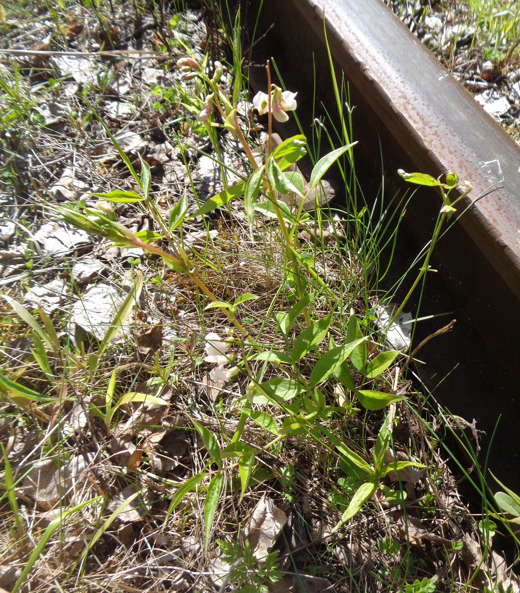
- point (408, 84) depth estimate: 19.1 in
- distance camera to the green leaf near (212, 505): 14.0 in
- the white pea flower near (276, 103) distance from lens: 15.6 in
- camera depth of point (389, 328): 19.5 in
